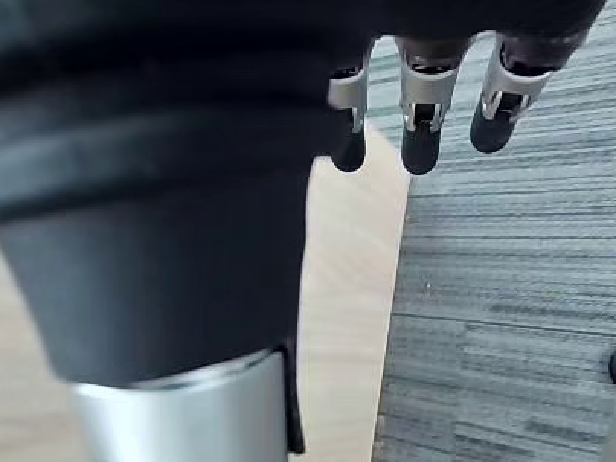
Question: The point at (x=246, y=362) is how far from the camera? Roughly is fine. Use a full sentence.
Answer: The depth of the point at (x=246, y=362) is 6 cm.

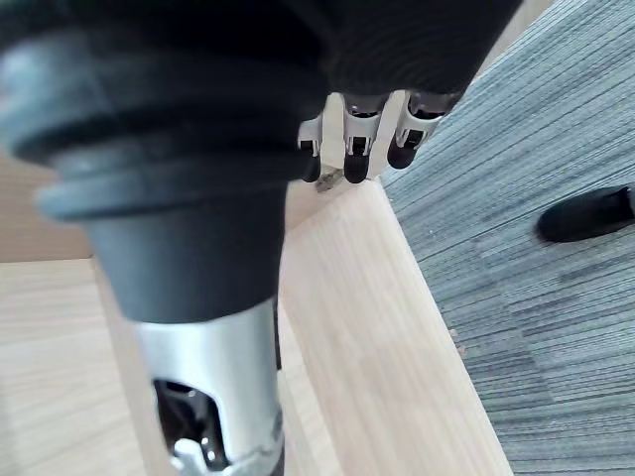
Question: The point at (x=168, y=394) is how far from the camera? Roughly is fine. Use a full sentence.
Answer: The depth of the point at (x=168, y=394) is 6 cm.

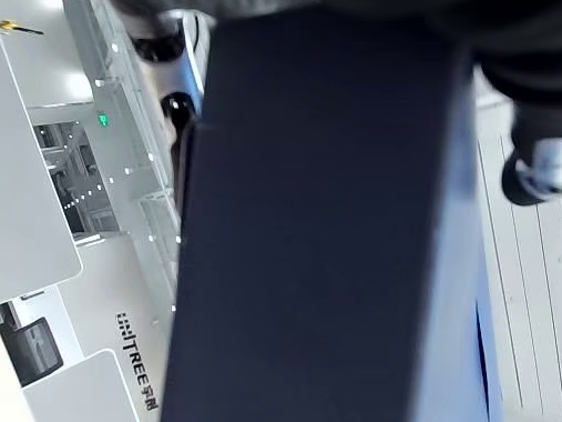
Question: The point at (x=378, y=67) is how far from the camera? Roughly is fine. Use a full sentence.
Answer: The depth of the point at (x=378, y=67) is 5 cm.

